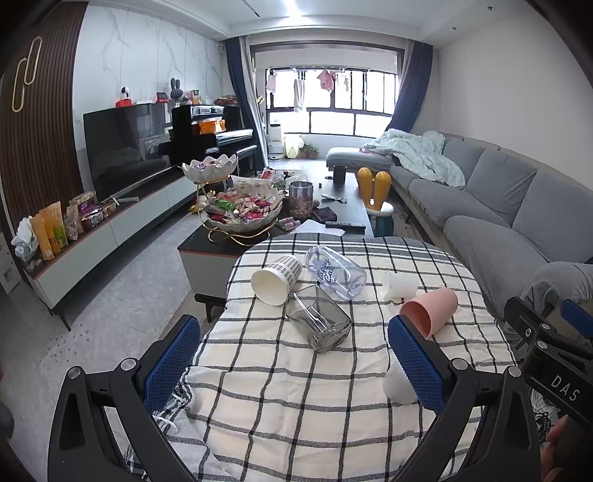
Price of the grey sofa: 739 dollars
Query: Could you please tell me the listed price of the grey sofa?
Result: 739 dollars
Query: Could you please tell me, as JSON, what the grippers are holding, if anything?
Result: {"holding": null}
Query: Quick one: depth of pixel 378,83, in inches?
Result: 132.8in.
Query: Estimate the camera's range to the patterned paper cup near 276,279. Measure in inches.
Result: About 14.9in from the camera.
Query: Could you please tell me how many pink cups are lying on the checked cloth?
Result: One
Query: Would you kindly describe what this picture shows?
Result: A living room with a grey sofa, a television and a coffee table, seen from behind two black grippers over a checked cloth with several cups lying on it.
